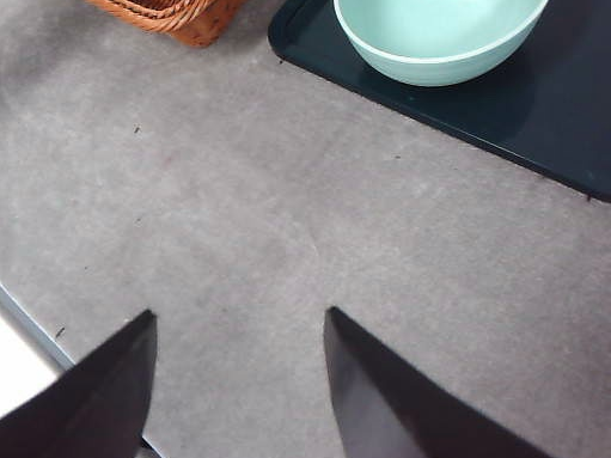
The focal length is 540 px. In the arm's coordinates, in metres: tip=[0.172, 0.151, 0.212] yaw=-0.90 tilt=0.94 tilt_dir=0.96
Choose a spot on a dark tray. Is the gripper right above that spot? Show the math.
Dark tray: at (537, 111)
Going straight down, the gripper lands at: (373, 428)
Error right in the image ~ 0.115 m
Error up in the image ~ 0.168 m
Image right, in the arm's axes = (cos(yaw), sin(yaw)) = (cos(-0.90), sin(-0.90)) = (0.622, -0.783)
Image up, in the arm's axes = (-sin(yaw), cos(yaw)) = (0.783, 0.622)
Move = error right * image right + error up * image up = 0.115 * (0.622, -0.783) + 0.168 * (0.783, 0.622) = (0.203, 0.014) m
Target = tip + move = (0.172, 0.151) + (0.203, 0.014) = (0.375, 0.165) m
Distance to move = sqrt(0.203**2 + 0.014**2) = 0.203 m
Lined up (within 0.02 m)? 0.203 >= 0.02, so no
